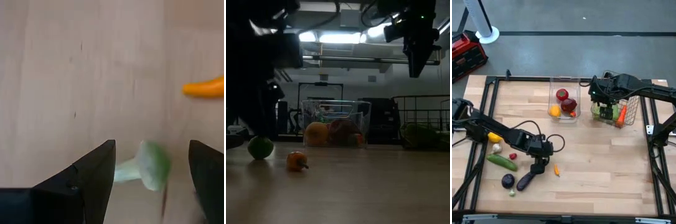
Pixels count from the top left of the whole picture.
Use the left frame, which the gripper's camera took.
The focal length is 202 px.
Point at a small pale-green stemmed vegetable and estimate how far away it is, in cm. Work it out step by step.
Location: (149, 165)
Edge pixels: (127, 160), (169, 169)
Size in pixels = sqrt((169 - 127)^2 + (169 - 160)^2) = 43 px
Physical size: about 2.6 cm
Depth = focal length * physical size / size in pixels = 202 * 2.6 / 43 = 12.2 cm
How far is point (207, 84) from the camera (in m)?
0.134
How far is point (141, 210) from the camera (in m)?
0.131
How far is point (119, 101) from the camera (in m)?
0.136
